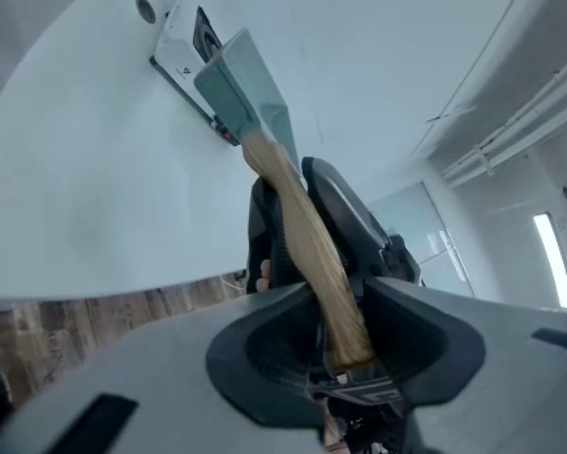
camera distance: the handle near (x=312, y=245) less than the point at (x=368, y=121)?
yes
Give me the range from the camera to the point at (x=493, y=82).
about 0.732 meters
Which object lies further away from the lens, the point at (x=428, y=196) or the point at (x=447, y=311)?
the point at (x=428, y=196)
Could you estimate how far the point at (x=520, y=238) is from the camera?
about 1.641 meters
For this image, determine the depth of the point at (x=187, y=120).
about 0.384 meters
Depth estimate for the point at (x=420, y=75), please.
about 0.687 meters
